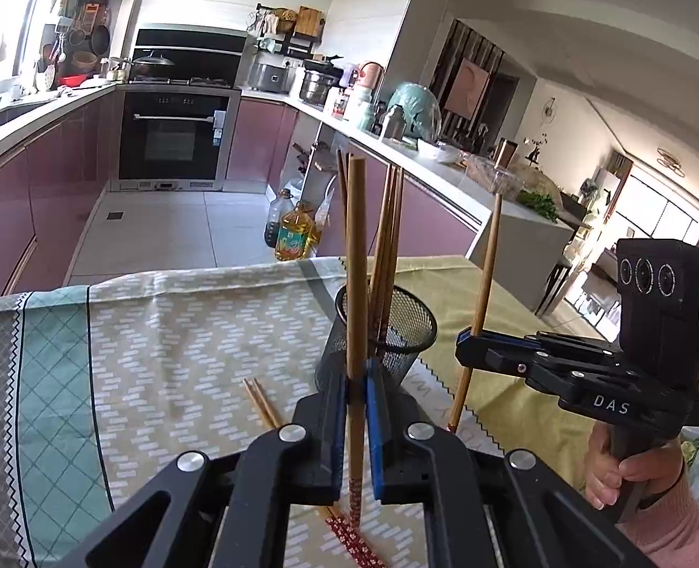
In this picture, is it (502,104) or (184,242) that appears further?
(502,104)

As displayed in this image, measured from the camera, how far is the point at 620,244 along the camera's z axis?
0.18 metres

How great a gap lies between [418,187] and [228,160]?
1.72 m

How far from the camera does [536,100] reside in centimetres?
363.1

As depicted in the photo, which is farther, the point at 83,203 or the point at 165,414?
the point at 83,203

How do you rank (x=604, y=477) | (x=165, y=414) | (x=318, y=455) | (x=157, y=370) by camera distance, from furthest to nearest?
(x=157, y=370) → (x=165, y=414) → (x=604, y=477) → (x=318, y=455)

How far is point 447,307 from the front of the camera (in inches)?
19.06

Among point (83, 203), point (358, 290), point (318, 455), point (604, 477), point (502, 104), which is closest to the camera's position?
point (318, 455)

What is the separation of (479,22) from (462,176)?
308.6 cm

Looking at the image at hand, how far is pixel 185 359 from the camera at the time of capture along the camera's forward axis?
27.7 centimetres

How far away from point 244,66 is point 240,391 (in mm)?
2723

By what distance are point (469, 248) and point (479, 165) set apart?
0.39 meters

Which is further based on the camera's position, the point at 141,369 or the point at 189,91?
the point at 189,91

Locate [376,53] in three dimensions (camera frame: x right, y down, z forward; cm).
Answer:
(15.8, -139.0, 164.1)

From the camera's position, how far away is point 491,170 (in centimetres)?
97.7

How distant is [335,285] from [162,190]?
2215mm

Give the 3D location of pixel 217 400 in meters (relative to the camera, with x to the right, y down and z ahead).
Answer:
(-0.113, 0.100, 0.255)

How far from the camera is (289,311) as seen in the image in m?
0.38

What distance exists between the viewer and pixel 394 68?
1.59 metres

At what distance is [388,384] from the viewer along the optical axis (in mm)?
105

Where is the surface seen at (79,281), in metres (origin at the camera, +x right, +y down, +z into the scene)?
(-1.265, -0.013, 1.161)

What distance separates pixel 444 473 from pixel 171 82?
8.048 feet

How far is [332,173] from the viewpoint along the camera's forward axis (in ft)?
5.53
